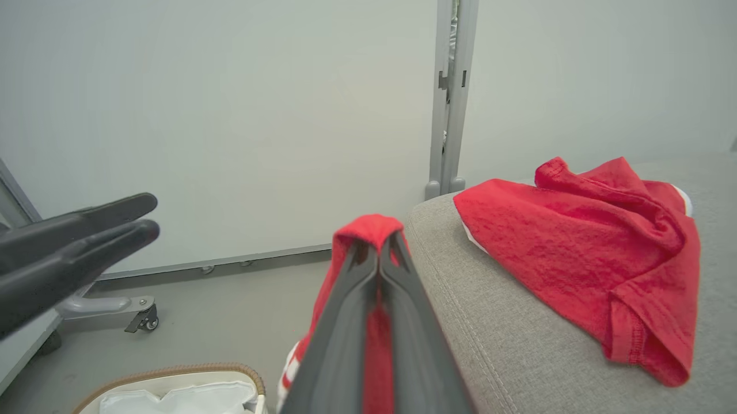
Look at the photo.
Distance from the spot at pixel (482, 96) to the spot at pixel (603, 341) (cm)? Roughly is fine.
Roughly 57 cm.

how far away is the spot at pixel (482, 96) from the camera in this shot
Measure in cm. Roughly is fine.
I'd say 65 cm.

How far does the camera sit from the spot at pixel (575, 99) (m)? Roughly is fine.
Maybe 0.68 m.

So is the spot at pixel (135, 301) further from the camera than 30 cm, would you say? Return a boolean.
true

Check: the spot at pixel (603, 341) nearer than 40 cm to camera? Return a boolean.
true

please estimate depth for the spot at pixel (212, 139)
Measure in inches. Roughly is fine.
The spot at pixel (212, 139) sits about 24 in away.

